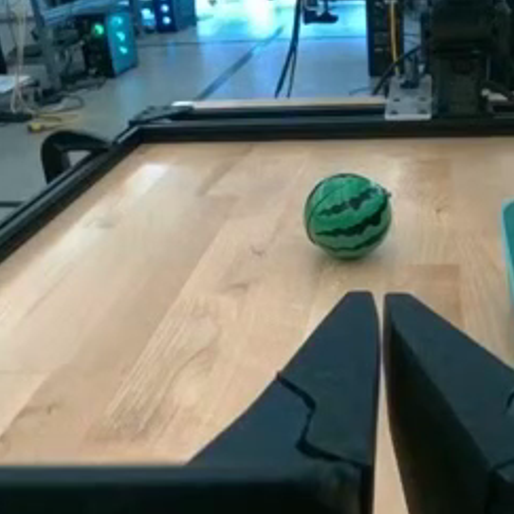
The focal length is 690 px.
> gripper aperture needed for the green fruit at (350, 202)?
It measures about 5.8 cm.
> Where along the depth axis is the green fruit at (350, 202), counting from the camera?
Around 46.3 cm.
